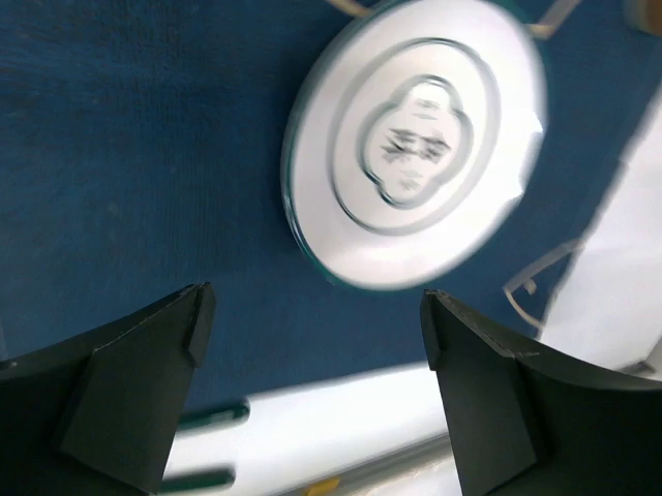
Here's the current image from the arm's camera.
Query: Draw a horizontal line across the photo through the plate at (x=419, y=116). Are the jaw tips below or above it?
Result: below
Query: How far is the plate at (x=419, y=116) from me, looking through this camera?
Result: 237 millimeters
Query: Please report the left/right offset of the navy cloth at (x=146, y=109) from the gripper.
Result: left: 76 millimeters
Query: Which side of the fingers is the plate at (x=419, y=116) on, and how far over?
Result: right: 56 millimeters
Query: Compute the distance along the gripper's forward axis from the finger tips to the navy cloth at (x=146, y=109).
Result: 79 millimeters
